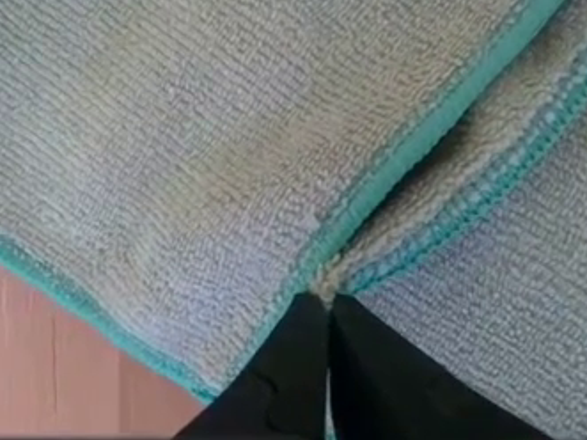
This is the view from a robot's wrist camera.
How much is the distance from the pale olive-green towel @ (128, 117) to point (430, 252)? Answer in millimetres. Use a full sentence. The pale olive-green towel @ (128, 117) and point (430, 252) sit about 76 mm from each other.
Let me know the depth of point (25, 82). Answer in millimetres. Use a full sentence. The estimated depth of point (25, 82) from the camera is 139 mm.
which one is more distant the pale olive-green towel @ (128, 117) or point (307, 421)
Use a full sentence. For the pale olive-green towel @ (128, 117) versus point (307, 421), the deeper object is the pale olive-green towel @ (128, 117).
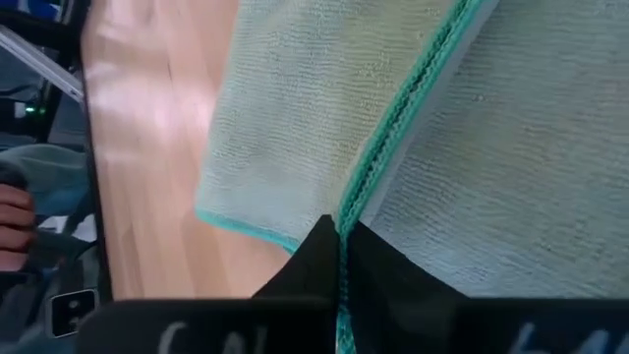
How much is the distance from point (124, 257) to point (589, 65)? Answer in millimetres. Use a full sentence. Point (124, 257) and point (589, 65) sit about 428 mm from each other.
Let me know the depth of point (188, 202). Answer in millimetres. Use a full sentence. The estimated depth of point (188, 202) from the camera is 263 mm.
which one is more distant point (124, 257) or point (611, 250)
Use a full sentence. For point (124, 257) versus point (611, 250), the deeper object is point (124, 257).
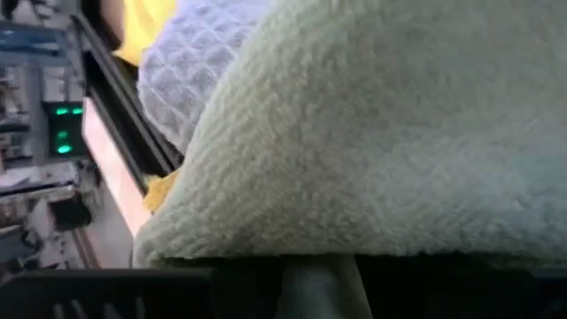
How much is the distance from the cloth @ (265, 204) to point (58, 119)? Answer in millimetres. Use a full sentence. The cloth @ (265, 204) and point (58, 119) sit about 3143 mm from each other.
Let me know the depth of the cloth @ (265, 204). Answer in millimetres. Use a full sentence. The estimated depth of the cloth @ (265, 204) from the camera is 56 mm.
which one is more distant point (104, 206) or point (44, 113)
Use a full sentence. For point (104, 206) versus point (44, 113), the deeper object is point (104, 206).
